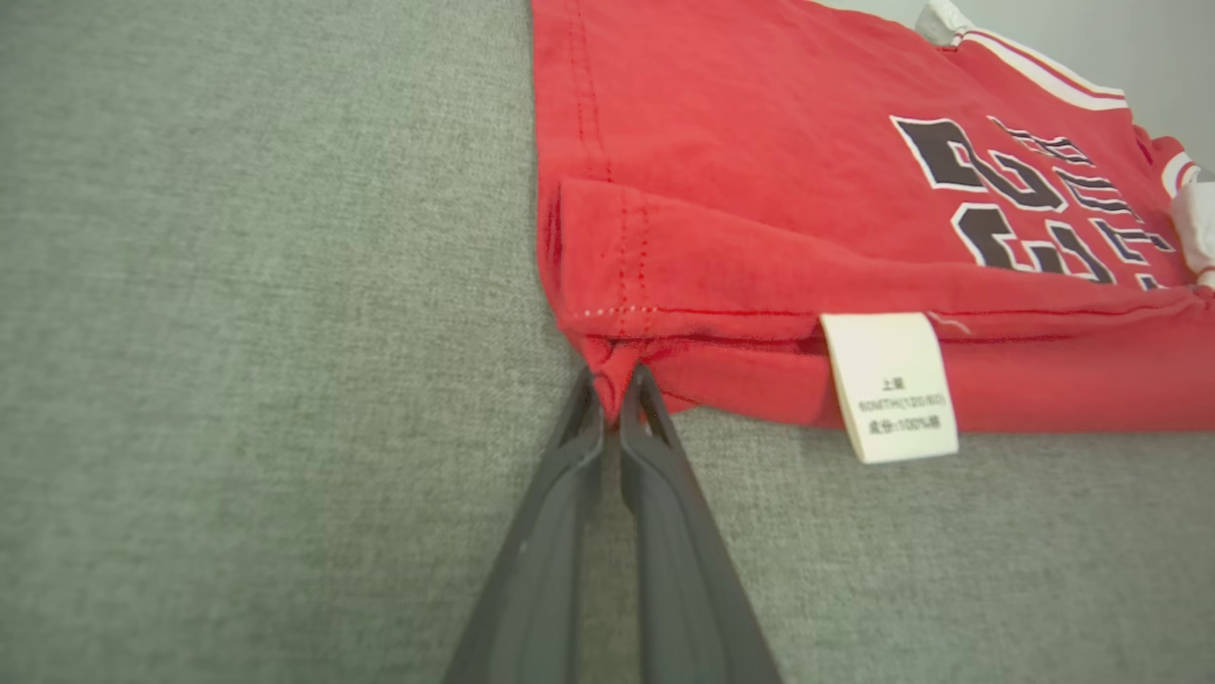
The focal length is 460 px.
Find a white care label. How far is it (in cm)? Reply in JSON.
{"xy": [887, 367], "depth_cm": 9.5}
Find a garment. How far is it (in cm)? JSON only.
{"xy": [808, 167], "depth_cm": 14.0}
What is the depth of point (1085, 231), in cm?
17.1
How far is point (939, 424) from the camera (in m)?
0.09
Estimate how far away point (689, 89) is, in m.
0.14
